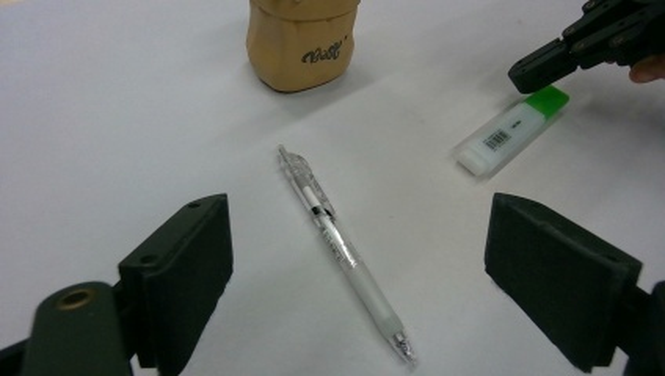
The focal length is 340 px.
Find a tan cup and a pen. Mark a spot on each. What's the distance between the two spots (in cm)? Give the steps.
Tan cup: at (301, 30), depth ≈ 22.2 cm
Pen: at (294, 163), depth ≈ 21.8 cm
Difference in the image plane ≈ 8.8 cm
Depth difference = 22.2 − 21.8 = 0.4 cm
Straight-line distance = √(difference in the image plane² + depth difference²) = √(8.8² + 0.4²) = 8.8 cm
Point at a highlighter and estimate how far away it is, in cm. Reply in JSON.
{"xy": [507, 135], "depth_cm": 24.2}
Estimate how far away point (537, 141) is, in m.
0.266
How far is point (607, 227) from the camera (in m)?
0.226
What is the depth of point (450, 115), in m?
0.271
